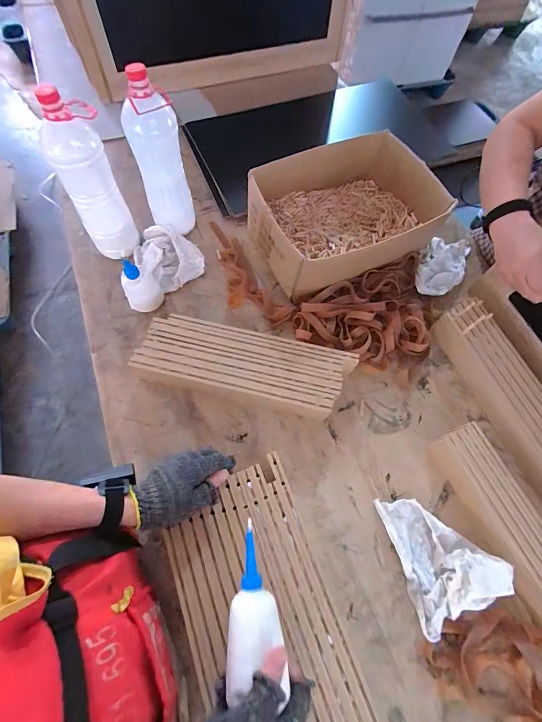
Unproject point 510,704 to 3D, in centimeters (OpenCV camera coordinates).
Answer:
(32.9, 47.0, 48.5)

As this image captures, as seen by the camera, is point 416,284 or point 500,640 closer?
point 500,640

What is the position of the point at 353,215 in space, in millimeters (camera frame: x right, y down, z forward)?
(190, -339, 760)

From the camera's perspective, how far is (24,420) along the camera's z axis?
135.8 centimetres

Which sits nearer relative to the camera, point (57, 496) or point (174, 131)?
point (57, 496)

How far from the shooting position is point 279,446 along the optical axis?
1.959 ft

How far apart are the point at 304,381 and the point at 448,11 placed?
2.575 metres

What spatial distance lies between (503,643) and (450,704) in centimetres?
11.2

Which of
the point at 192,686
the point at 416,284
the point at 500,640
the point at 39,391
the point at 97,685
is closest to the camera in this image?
the point at 97,685

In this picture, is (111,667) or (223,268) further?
(223,268)

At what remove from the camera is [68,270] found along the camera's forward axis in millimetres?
1674

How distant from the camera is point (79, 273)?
0.723 metres

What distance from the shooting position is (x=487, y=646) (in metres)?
0.497

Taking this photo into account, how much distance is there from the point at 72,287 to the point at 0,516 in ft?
5.139

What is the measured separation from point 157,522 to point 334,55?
1373 millimetres

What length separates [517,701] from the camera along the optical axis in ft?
1.591

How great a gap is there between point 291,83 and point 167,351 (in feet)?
3.443

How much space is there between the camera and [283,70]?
39.85 inches

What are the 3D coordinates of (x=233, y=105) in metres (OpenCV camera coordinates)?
(-0.127, -0.868, 1.097)

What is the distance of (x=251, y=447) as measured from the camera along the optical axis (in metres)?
0.592

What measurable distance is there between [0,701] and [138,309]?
1.853ft

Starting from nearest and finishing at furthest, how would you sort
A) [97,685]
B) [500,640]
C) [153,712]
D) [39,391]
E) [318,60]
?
[97,685] < [153,712] < [500,640] < [318,60] < [39,391]

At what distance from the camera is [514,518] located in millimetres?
509
